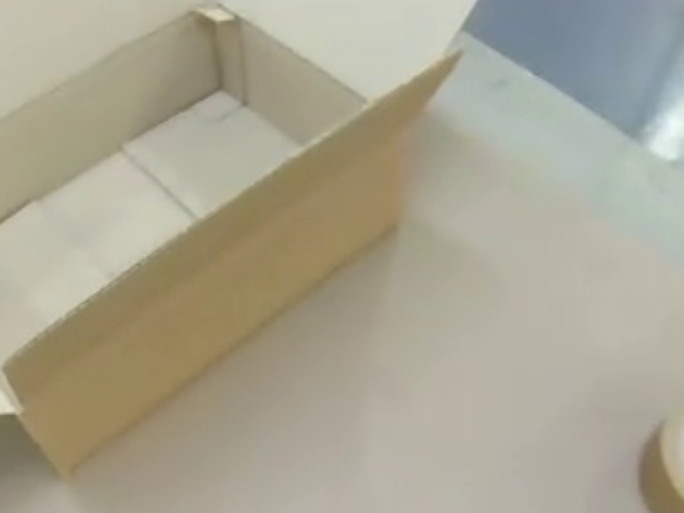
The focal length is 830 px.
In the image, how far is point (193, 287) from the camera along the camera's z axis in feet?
1.773

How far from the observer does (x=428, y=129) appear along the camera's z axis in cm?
78.1

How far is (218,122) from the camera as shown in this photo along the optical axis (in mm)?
790

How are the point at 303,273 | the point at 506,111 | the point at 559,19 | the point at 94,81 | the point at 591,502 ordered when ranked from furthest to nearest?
the point at 559,19 → the point at 506,111 → the point at 94,81 → the point at 303,273 → the point at 591,502

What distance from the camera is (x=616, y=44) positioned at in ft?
7.799

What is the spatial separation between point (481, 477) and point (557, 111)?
5.721 ft

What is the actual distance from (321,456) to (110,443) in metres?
0.155

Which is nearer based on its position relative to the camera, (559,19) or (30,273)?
(30,273)

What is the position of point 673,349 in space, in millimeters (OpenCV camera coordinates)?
(267, 69, 627)

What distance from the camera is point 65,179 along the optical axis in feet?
2.429

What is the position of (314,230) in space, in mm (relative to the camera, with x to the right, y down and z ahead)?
(-20, -19, 602)

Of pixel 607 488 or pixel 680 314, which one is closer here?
pixel 607 488

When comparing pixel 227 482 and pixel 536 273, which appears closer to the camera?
pixel 227 482

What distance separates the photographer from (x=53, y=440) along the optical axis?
52.3cm

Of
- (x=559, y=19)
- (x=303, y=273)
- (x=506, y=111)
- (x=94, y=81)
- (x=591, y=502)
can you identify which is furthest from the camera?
(x=559, y=19)

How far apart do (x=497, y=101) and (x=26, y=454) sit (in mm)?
1809

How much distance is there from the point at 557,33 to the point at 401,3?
6.338 feet

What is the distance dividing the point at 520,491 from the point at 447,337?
13.6 cm

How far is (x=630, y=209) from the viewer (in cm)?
193.6

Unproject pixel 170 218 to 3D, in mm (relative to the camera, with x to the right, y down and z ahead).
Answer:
(-149, -34, 712)

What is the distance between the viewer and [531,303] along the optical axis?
65.5cm

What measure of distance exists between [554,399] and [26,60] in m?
0.503

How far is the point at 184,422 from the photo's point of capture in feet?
1.939
